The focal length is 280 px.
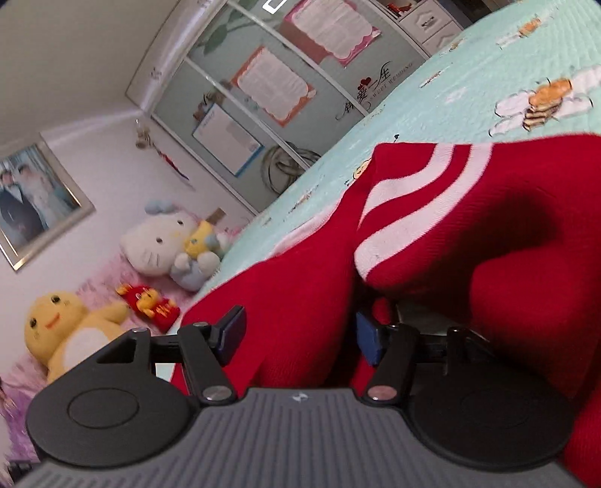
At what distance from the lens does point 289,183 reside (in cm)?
243.4

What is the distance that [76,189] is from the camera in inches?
57.47

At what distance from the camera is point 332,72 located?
1.825 metres

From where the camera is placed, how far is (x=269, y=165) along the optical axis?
239.1 cm

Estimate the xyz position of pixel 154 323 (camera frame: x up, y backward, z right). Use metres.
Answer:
(-0.384, -1.214, -0.725)

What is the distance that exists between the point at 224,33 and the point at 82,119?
146.0cm

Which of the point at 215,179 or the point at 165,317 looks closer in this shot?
the point at 165,317

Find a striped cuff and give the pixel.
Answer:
[409, 202]

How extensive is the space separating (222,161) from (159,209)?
3.693 feet

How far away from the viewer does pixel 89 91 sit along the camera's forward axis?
1.791 metres

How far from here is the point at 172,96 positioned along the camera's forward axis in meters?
2.203

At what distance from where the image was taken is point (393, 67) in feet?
5.524

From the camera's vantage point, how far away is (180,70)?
6.701 feet

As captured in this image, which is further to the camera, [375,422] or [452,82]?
[452,82]

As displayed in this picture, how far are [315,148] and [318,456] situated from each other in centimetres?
233.5

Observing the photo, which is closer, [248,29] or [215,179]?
[248,29]

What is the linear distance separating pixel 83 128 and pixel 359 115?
233.9 cm

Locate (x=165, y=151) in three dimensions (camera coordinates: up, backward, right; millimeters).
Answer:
(884, -2282, -1253)
